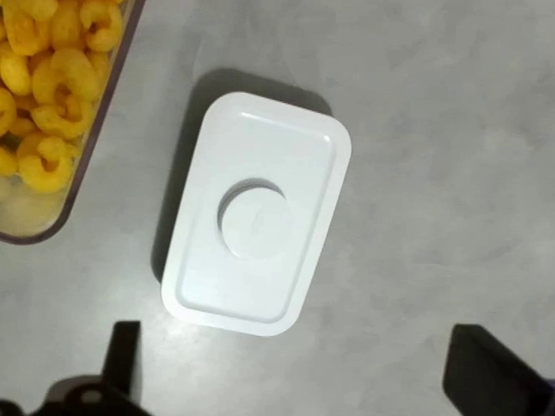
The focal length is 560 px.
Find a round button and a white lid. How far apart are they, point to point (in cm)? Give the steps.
Round button: pixel (256, 217), depth ≈ 38.6 cm
White lid: pixel (270, 163), depth ≈ 38.2 cm
Offset across the image ≈ 3.7 cm
Depth offset = 38.6 − 38.2 = 0.4 cm
Distance = √(offset across the image² + depth offset²) = √(3.7² + 0.4²) = 3.7 cm
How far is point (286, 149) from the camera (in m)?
0.380
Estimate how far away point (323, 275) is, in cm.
44.0
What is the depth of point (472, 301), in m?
0.463
